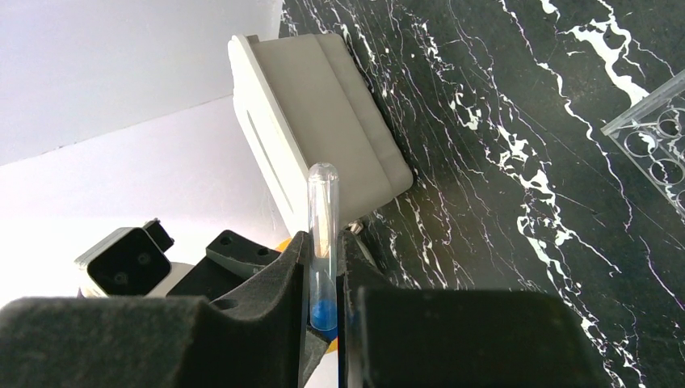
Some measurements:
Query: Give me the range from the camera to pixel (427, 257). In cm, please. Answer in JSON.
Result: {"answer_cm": 52.5}
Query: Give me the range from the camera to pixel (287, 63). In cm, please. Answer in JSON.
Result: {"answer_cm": 44.3}
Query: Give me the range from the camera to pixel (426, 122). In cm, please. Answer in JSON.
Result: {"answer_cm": 40.1}
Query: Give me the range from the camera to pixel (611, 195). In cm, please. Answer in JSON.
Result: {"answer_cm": 24.4}
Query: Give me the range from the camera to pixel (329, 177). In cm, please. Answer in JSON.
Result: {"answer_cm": 13.2}
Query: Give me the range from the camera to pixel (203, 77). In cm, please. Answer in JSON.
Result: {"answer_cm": 80.3}
